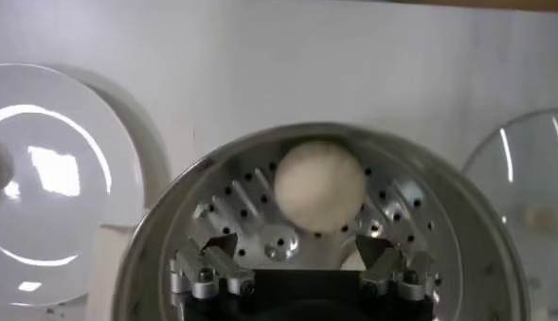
<question>I'd like the distance from the camera to the spot at pixel (372, 65). Use cm.</question>
<answer>41.7 cm</answer>
<question>How far away does the spot at pixel (110, 233) sit from the point where this was shot? Use cm.</question>
<answer>23.8 cm</answer>
<question>If I'm looking through this camera, how far away is the spot at pixel (364, 49)? Use cm.</question>
<answer>41.5 cm</answer>
